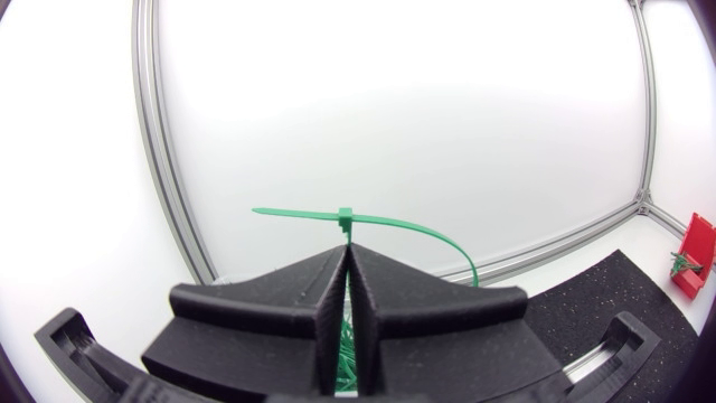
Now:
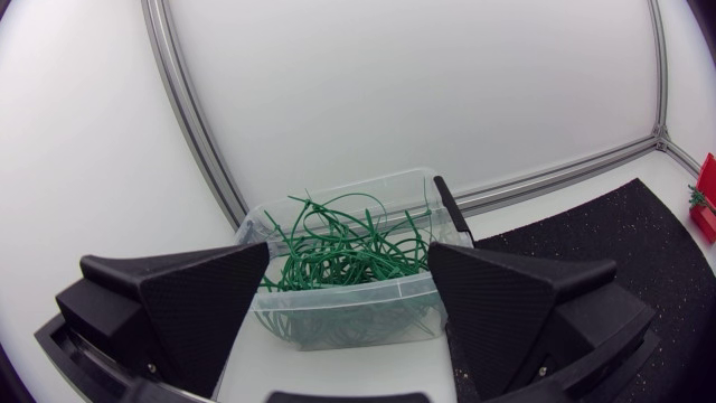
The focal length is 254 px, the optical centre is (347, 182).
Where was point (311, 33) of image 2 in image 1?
[297, 99]
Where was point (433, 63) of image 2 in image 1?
[422, 145]
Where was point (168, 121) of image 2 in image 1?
[137, 172]
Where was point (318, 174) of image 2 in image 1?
[290, 249]
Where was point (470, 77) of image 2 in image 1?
[459, 161]
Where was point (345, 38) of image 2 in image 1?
[332, 110]
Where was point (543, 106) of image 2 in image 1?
[528, 187]
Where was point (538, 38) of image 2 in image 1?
[532, 118]
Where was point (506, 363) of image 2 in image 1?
on the gripper
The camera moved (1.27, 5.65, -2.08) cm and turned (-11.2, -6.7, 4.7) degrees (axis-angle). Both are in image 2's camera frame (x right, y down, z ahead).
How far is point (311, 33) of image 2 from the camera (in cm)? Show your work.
Same point in image 1: (297, 99)
Lens distortion: too large to triangulate
Depth ≈ 36.9 cm
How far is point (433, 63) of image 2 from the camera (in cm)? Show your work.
Same point in image 1: (422, 145)
Lens distortion: too large to triangulate
Depth ≈ 38.4 cm
